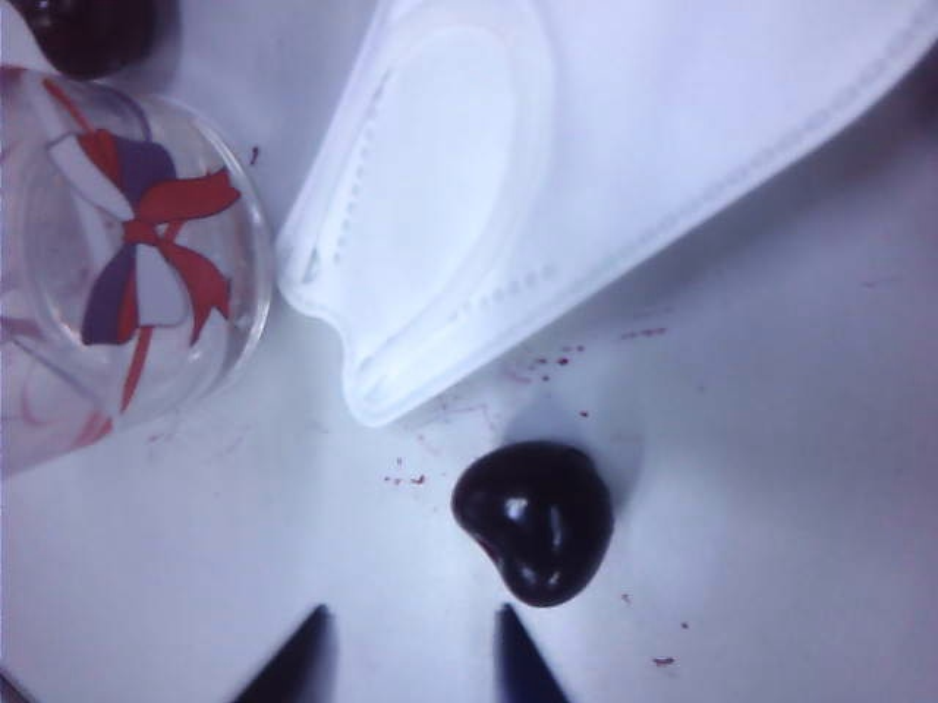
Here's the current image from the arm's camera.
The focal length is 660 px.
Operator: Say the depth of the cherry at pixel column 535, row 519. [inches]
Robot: 4.7 in
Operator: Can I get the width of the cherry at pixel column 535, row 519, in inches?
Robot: 1.0 in
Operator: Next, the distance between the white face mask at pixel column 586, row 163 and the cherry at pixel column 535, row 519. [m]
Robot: 0.061 m
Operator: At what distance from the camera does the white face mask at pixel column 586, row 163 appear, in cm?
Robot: 10.0 cm
